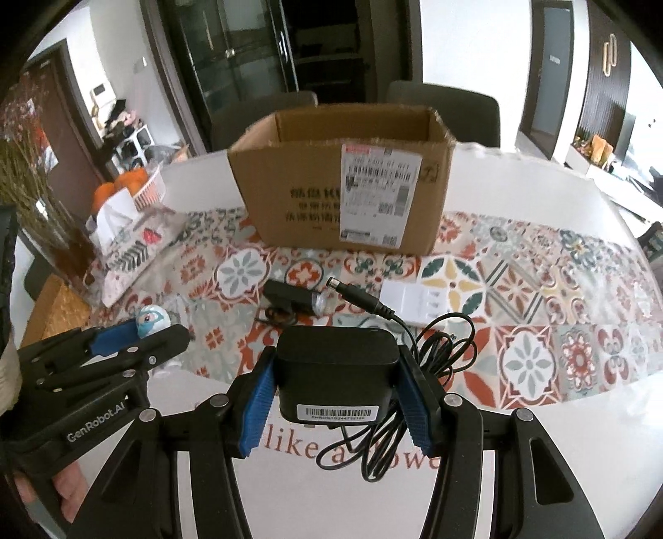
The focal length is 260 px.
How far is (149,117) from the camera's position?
3.913 ft

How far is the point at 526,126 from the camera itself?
2.200m

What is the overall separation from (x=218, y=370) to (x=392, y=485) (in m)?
0.219

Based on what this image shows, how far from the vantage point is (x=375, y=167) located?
225 millimetres

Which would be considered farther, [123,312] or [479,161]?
[479,161]

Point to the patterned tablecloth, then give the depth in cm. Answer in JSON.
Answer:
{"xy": [539, 290], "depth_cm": 26.3}

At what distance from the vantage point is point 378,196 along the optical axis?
0.828 feet

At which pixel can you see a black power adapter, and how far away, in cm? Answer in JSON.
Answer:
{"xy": [336, 373], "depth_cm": 9.9}

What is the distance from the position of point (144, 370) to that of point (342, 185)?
23.5 centimetres

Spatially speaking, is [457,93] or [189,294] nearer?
[189,294]

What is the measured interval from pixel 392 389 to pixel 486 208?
0.386m

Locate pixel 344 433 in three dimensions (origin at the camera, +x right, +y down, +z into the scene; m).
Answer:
(0.009, 0.134, 0.204)

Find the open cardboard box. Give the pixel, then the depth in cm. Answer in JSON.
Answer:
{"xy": [344, 199], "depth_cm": 26.5}

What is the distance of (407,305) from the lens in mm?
261

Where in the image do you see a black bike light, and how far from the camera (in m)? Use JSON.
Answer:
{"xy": [294, 301], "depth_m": 0.270}

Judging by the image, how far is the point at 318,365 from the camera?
0.322 ft

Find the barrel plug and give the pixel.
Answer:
[359, 297]

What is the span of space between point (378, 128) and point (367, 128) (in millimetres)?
16

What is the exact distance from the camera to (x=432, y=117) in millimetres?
260

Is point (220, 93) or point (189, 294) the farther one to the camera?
point (220, 93)

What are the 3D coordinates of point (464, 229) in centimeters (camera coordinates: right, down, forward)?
(19.1, -8.3, 33.7)

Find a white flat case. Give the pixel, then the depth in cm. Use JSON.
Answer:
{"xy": [414, 301], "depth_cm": 26.3}

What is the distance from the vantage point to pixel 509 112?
3.107ft
